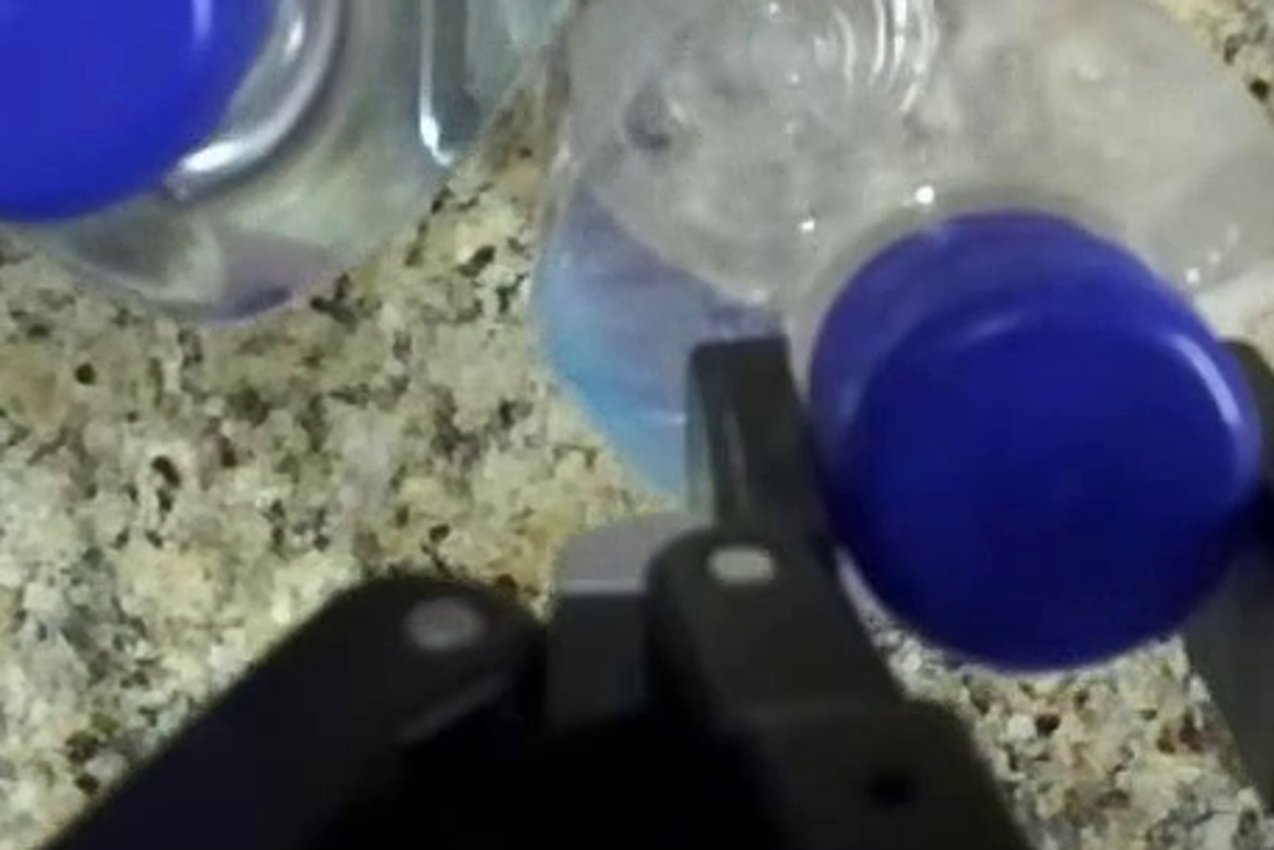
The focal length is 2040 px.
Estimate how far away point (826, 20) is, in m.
0.183
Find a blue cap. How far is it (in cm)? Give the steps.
Position in the image: (1027, 397)
Opposite edges: (987, 213), (1087, 662)
Apparent size = sqrt((1087 - 987)^2 + (662 - 213)^2) = 460 px
Physical size ≈ 3.3 cm
Distance from the camera = focal length * physical size / apparent size = 2040 * 3.3 / 460 = 14.6 cm
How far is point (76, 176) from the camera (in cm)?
13.7
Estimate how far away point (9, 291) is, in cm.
32.4
